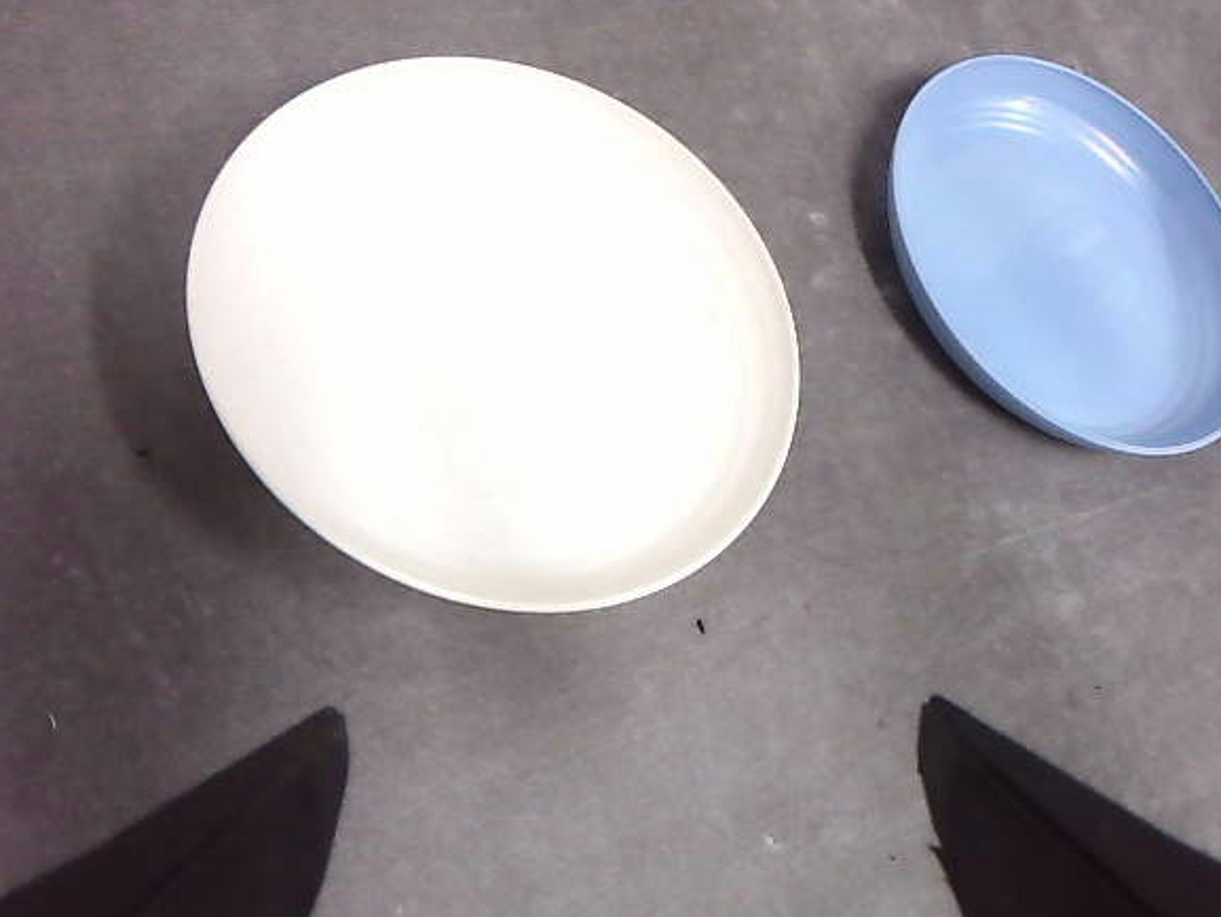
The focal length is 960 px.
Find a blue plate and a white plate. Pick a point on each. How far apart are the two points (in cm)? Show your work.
Blue plate: at (1076, 250), depth ≈ 45.8 cm
White plate: at (491, 330), depth ≈ 33.9 cm
Offset in the image plane ≈ 26.7 cm
Depth offset = 45.8 − 33.9 = 11.9 cm
Total distance = √(offset in the image plane² + depth offset²) = √(26.7² + 11.9²) = 29.2 cm
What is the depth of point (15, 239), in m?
0.30
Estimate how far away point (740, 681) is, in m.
0.33
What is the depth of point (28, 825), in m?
0.25
